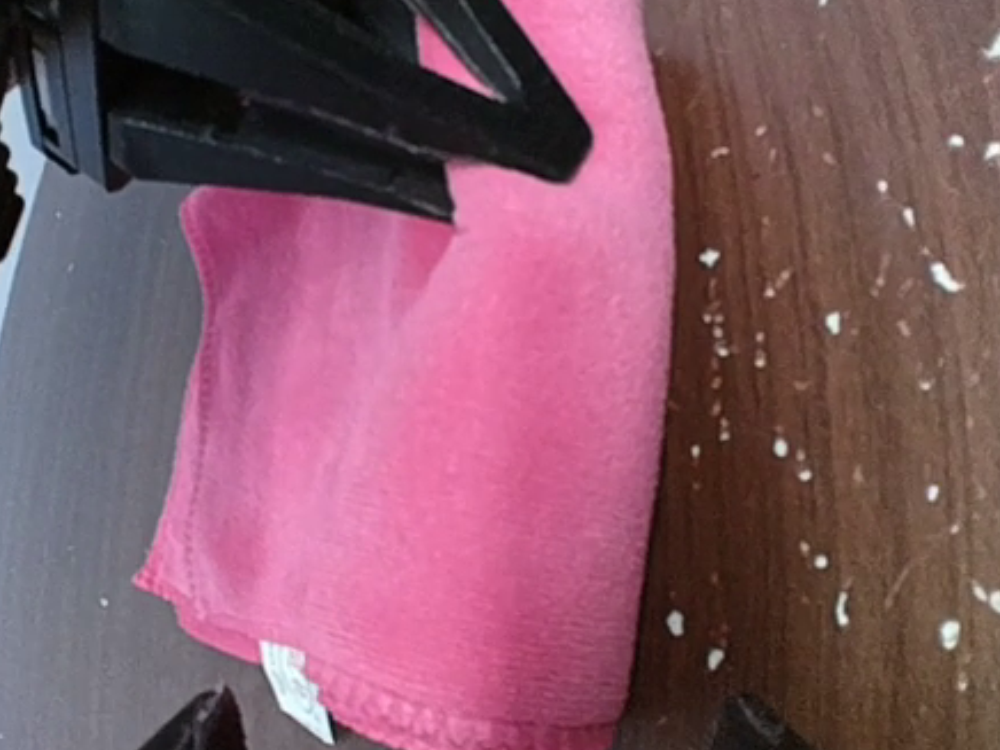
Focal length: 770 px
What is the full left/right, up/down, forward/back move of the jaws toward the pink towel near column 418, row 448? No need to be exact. left: 1 centimetre / up: 3 centimetres / forward: 3 centimetres
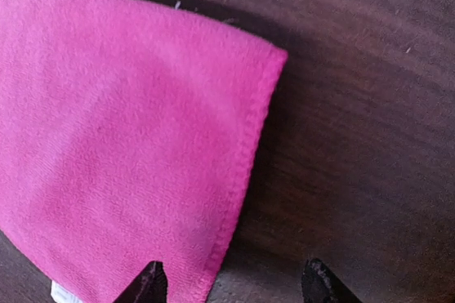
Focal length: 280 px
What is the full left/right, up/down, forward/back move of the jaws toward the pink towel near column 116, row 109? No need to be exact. left: 5 centimetres / up: 5 centimetres / forward: 3 centimetres
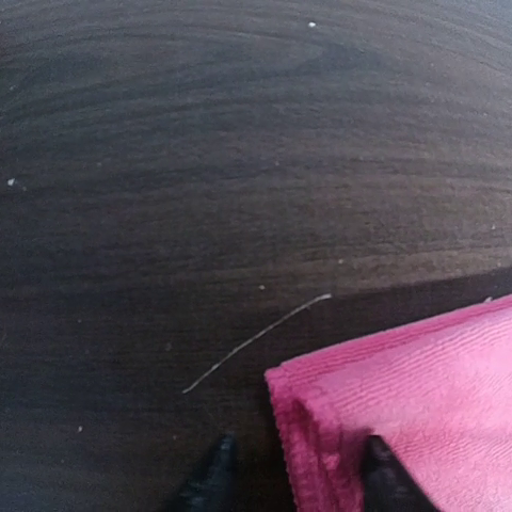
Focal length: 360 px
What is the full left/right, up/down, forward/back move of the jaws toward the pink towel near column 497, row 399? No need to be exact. right: 7 centimetres / up: 0 centimetres / forward: 2 centimetres
